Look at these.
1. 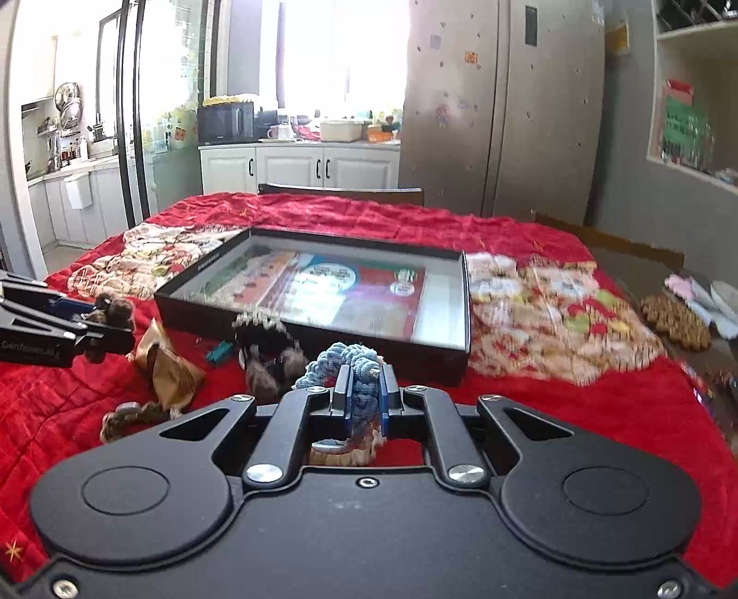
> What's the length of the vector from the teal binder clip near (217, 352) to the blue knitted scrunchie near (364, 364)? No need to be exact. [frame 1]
Approximately 21cm.
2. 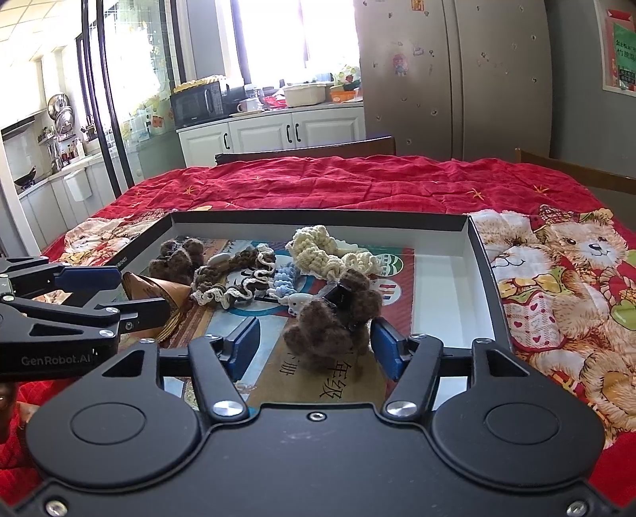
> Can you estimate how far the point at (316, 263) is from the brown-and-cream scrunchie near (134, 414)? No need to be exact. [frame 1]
About 31cm, straight-line.
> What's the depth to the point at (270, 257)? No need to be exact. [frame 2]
Its depth is about 23cm.
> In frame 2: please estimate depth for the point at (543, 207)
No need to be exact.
It's 29cm away.
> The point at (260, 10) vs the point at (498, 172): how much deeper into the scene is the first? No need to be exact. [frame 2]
The point at (260, 10) is 126cm farther back.
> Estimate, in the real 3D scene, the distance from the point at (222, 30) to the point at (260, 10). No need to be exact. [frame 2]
It's about 33cm.
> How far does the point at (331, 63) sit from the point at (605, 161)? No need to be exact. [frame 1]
Best guess: 182cm.
